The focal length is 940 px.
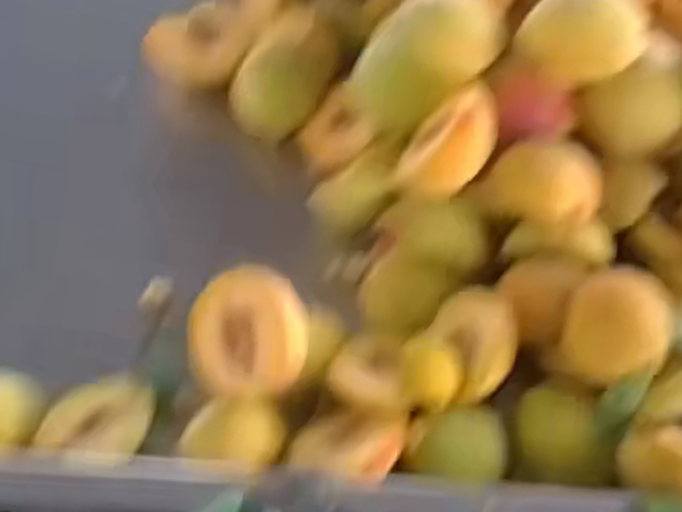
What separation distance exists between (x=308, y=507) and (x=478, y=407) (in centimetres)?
17.5

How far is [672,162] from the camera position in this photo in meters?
0.558

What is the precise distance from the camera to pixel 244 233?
64.8 cm

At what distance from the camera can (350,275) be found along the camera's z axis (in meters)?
0.569

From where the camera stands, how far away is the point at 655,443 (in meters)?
0.448

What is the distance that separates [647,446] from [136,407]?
26.0 cm

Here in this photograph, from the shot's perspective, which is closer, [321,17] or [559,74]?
[559,74]

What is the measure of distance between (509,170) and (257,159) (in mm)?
188

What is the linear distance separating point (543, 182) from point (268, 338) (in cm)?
17.4

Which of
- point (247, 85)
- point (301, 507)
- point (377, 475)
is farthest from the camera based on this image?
point (247, 85)

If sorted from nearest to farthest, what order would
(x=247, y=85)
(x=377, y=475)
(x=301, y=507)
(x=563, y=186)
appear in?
(x=301, y=507) → (x=377, y=475) → (x=563, y=186) → (x=247, y=85)

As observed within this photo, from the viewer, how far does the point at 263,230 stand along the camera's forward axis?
0.645 metres

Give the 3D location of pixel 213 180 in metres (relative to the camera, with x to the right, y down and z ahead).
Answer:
(-0.086, -0.051, 0.652)

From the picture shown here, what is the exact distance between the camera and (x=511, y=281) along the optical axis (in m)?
0.510

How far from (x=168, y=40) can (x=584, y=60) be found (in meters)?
0.285

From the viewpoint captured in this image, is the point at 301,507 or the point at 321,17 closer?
the point at 301,507

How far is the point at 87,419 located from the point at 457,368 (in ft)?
0.631

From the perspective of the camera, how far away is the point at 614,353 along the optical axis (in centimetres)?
45.8

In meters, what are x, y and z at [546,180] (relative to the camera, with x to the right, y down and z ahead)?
(0.113, -0.042, 0.514)

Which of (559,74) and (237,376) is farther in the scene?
(559,74)

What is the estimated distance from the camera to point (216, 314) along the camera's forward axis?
49.0 cm

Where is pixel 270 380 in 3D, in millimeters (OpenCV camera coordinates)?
(-35, 63, 474)

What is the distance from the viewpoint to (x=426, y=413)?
1.561 feet
